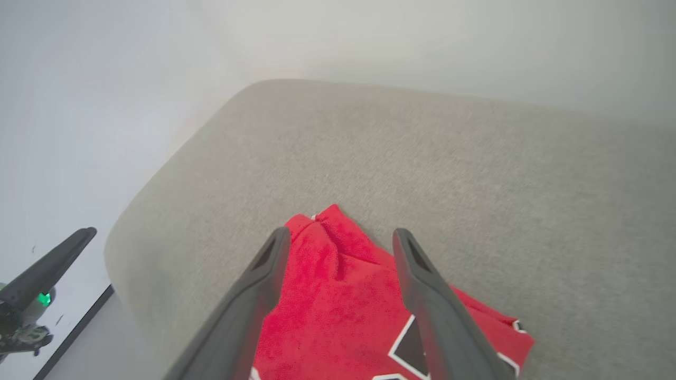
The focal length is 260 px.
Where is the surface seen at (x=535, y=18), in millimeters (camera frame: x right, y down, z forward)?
(297, -255, 374)

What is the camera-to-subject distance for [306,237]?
245 millimetres

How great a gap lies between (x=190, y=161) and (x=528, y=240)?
536mm

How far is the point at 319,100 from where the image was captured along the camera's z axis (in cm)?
46.0

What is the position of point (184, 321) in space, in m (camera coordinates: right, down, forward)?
(-0.184, 0.159, 0.308)

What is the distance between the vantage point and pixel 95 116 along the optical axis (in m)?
0.696

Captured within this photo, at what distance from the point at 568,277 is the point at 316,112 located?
1.246 ft

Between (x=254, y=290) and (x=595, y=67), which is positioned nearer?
(x=254, y=290)

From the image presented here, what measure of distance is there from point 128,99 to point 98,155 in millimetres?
184

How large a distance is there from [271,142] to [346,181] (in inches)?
6.95

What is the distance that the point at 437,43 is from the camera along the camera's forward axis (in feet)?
1.593

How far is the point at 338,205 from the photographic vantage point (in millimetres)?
298

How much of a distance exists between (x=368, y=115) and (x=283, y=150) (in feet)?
0.456

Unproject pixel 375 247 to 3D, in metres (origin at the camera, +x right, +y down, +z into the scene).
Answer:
(0.035, 0.053, 0.236)

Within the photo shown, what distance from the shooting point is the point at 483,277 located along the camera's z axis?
0.681 ft

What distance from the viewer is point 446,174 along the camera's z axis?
0.277 metres

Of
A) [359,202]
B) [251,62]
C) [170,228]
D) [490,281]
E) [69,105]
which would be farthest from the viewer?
[251,62]

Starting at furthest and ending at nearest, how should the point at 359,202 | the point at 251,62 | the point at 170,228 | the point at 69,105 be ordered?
the point at 251,62
the point at 69,105
the point at 170,228
the point at 359,202

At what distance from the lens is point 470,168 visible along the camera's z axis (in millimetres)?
272

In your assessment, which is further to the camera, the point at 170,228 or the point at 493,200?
the point at 170,228

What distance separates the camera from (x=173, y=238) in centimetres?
38.5

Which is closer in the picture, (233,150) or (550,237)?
(550,237)

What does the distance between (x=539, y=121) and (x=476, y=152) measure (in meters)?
0.085
